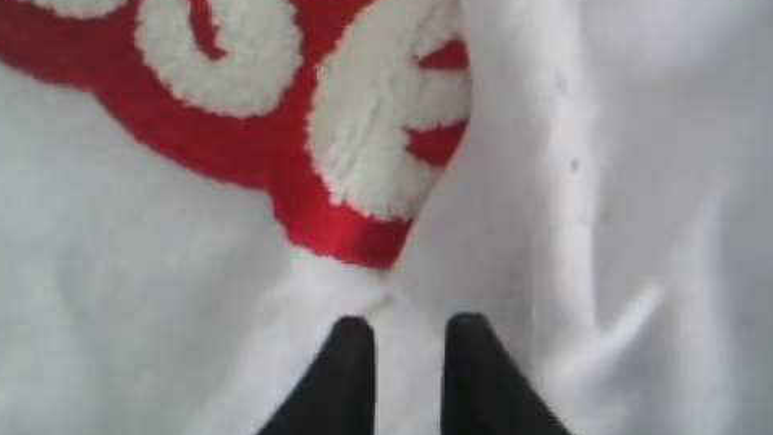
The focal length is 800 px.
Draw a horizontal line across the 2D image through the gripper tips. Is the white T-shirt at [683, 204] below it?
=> no
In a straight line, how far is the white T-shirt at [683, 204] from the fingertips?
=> 57 millimeters
